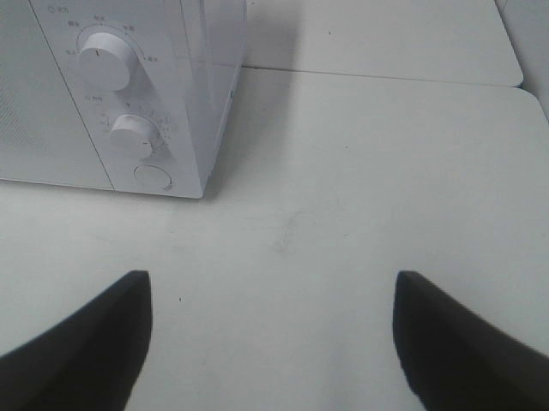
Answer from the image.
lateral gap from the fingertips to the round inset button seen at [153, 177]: left by 4.4 inches
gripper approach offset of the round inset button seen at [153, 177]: 11.6 inches
